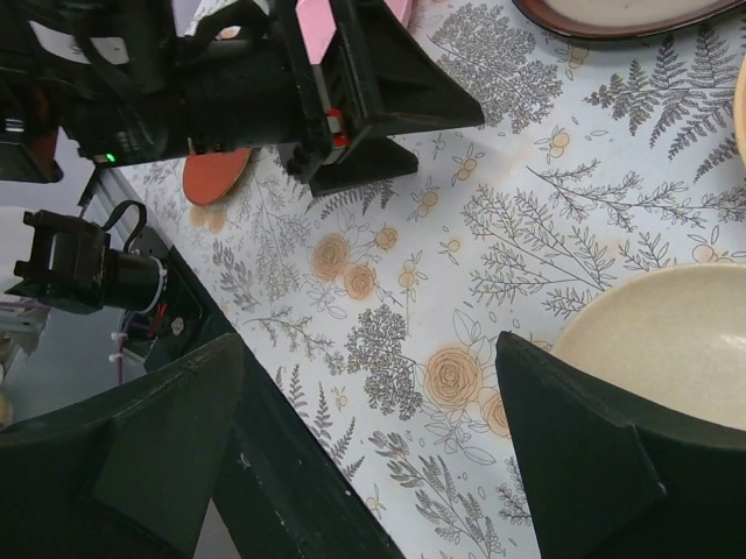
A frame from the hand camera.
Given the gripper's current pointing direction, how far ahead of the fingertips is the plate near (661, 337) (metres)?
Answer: 0.047 meters
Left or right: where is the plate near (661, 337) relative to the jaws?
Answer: Right
